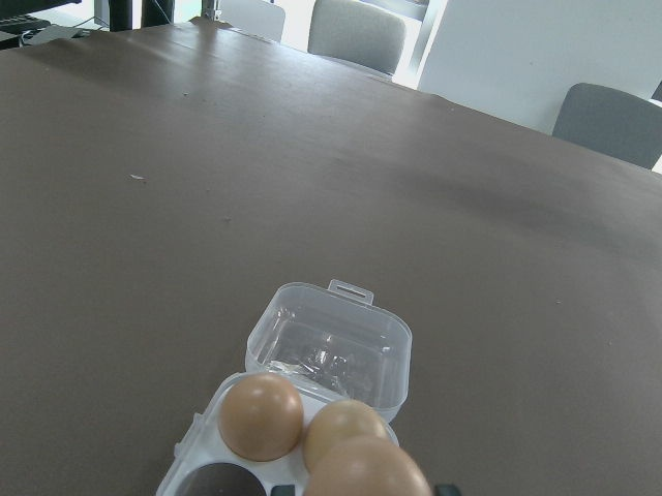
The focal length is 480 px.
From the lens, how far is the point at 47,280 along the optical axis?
334 millimetres

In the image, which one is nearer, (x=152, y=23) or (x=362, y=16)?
(x=152, y=23)

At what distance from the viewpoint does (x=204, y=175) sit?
0.518 meters

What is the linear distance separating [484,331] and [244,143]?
375 mm

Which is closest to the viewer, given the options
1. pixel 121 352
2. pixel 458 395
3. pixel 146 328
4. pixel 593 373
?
pixel 121 352

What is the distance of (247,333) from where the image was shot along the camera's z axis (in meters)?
0.343

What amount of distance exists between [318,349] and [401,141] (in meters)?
0.523

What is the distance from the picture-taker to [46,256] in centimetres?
35.4

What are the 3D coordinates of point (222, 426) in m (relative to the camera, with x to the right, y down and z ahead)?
(-0.052, 0.085, 0.232)

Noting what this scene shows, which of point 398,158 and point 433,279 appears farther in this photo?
point 398,158

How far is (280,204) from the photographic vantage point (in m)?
0.510

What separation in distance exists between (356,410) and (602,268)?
1.560 feet

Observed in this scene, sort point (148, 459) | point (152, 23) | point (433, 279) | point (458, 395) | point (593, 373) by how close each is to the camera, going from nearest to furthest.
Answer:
point (148, 459) → point (458, 395) → point (593, 373) → point (433, 279) → point (152, 23)

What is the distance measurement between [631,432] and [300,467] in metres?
0.272

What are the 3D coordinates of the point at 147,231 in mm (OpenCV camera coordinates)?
(-157, -16, 409)

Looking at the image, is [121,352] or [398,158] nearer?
[121,352]

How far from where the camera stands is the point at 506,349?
0.404m

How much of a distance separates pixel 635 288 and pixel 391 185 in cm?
31.2

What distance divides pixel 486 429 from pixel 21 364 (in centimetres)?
29.4

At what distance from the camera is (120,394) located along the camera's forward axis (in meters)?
0.277

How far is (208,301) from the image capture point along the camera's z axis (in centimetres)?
36.0

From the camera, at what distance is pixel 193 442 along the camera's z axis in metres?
0.228

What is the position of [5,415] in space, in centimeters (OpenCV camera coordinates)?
(-17.0, 8.6, 24.9)
